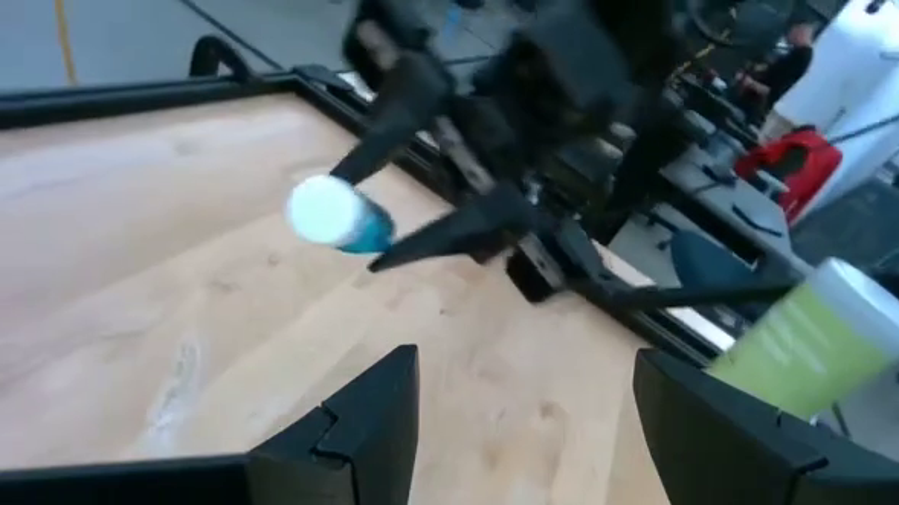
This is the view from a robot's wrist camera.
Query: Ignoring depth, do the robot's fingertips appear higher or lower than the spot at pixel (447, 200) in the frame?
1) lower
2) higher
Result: 1)
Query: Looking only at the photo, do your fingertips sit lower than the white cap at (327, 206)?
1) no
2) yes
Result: 2)
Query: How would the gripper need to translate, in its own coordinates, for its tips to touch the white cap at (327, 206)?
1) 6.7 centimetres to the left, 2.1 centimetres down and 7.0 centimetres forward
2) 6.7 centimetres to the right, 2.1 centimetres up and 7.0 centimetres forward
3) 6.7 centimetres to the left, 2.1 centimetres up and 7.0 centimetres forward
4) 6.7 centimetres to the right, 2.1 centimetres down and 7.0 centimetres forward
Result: 3)
